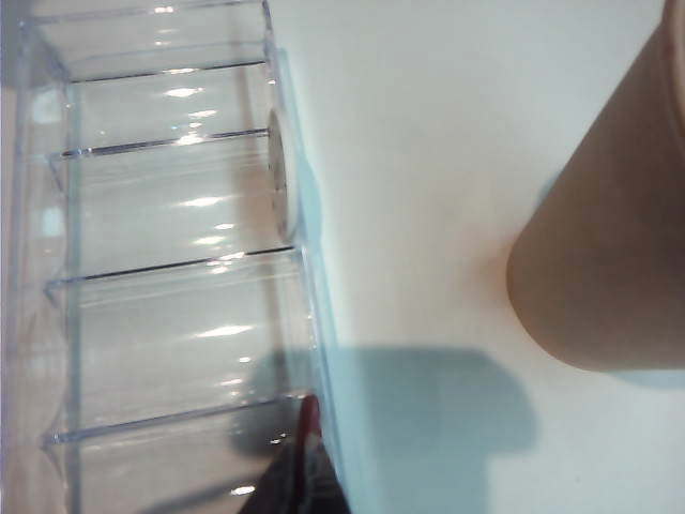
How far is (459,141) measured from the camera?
0.168 meters

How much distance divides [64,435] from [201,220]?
7.0 cm

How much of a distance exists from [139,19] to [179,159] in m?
0.062

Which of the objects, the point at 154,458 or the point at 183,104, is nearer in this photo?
the point at 154,458

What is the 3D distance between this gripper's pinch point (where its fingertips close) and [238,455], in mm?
45

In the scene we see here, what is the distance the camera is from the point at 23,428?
0.431 feet

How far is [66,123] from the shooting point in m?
0.163

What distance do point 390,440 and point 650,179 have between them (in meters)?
0.092

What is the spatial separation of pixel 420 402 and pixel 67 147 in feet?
0.451

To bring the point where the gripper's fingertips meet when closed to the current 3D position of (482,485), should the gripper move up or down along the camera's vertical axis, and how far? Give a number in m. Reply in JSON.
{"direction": "down", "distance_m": 0.025}

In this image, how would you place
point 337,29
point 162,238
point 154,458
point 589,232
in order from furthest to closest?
1. point 337,29
2. point 162,238
3. point 154,458
4. point 589,232

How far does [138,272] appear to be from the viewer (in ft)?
0.476

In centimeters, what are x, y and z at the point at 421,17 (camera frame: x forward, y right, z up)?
(18.5, 2.7, 9.0)

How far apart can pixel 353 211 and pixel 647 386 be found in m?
0.101

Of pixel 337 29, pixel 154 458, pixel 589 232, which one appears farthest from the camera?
pixel 337 29

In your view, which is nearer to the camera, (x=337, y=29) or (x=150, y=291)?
(x=150, y=291)

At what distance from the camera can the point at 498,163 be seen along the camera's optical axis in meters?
0.165

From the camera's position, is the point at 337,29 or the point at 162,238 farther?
the point at 337,29

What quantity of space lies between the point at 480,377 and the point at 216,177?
0.337 feet

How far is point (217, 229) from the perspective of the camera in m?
0.152

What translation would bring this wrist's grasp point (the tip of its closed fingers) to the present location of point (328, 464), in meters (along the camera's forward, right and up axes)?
(-0.009, 0.005, 0.000)

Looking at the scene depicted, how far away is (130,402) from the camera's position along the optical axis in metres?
0.135

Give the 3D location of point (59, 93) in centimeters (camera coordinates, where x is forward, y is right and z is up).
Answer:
(16.7, -9.9, 5.5)

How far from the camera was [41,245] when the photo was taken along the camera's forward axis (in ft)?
0.487

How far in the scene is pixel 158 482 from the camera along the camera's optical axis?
12.9cm

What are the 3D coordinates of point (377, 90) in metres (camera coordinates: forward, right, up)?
(0.173, 0.010, 0.059)

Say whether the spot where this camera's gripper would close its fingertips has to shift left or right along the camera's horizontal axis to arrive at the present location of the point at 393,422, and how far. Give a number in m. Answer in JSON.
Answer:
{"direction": "right", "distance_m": 0.021}
